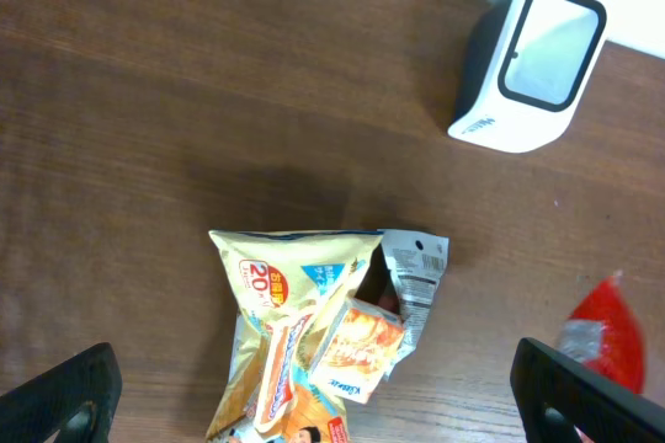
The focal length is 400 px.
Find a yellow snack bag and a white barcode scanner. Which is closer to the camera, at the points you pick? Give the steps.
Yellow snack bag: at (294, 271), depth ≈ 28.5 cm
White barcode scanner: at (537, 37), depth ≈ 31.4 cm
Comparison: 28.5 < 31.4
Answer: yellow snack bag
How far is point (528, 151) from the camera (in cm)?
40.4
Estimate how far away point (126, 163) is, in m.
0.326
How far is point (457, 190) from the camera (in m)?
0.387
